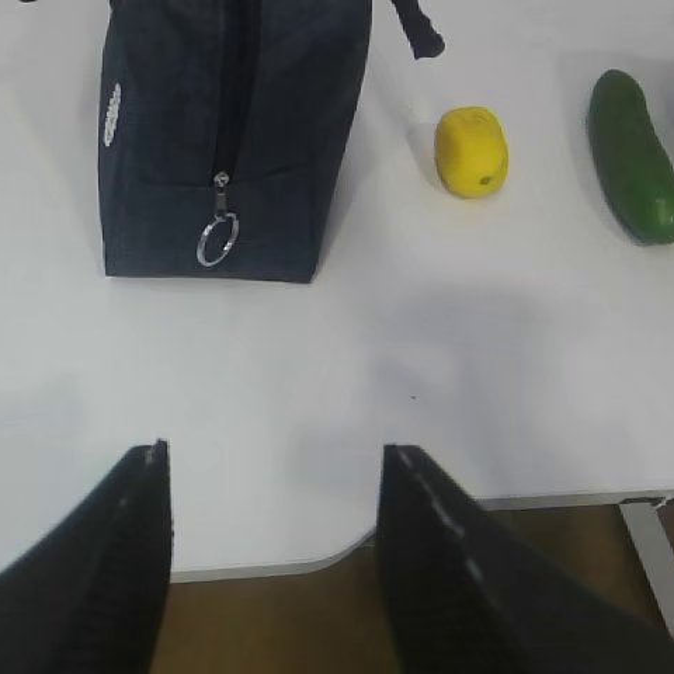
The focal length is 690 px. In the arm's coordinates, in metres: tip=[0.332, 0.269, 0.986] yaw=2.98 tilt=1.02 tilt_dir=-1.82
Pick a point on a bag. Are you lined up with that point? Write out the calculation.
Bag: pixel (228, 127)
Spot straight below the gripper: below the image
Offset right in the image ≈ -0.007 m
Offset up in the image ≈ 0.216 m
Image right, in the arm's axes = (cos(yaw), sin(yaw)) = (cos(2.98), sin(2.98)) = (-0.987, 0.161)
Image up, in the arm's axes = (-sin(yaw), cos(yaw)) = (-0.161, -0.987)
Move = offset right · image right + offset up · image up = -0.007 · (-0.987, 0.161) + 0.216 · (-0.161, -0.987) = (-0.028, -0.214) m
New position = tip + move = (0.332, 0.269) + (-0.028, -0.214) = (0.304, 0.055) m
Length of the move = √((-0.028)² + (-0.214)²) = 0.216 m
Lined up (within 0.02 m)? 0.216 ≥ 0.02, so no
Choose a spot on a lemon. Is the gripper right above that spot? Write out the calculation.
Lemon: pixel (472, 149)
Spot straight below the gripper: below the image
Offset right in the image ≈ 0.164 m
Offset up in the image ≈ 0.326 m
Image right, in the arm's axes = (cos(yaw), sin(yaw)) = (cos(2.98), sin(2.98)) = (-0.987, 0.161)
Image up, in the arm's axes = (-sin(yaw), cos(yaw)) = (-0.161, -0.987)
Move = offset right · image right + offset up · image up = 0.164 · (-0.987, 0.161) + 0.326 · (-0.161, -0.987) = (-0.214, -0.295) m
New position = tip + move = (0.332, 0.269) + (-0.214, -0.295) = (0.118, -0.026) m
Length of the move = √((-0.214)² + (-0.295)²) = 0.364 m
Lined up (within 0.02 m)? 0.364 ≥ 0.02, so no
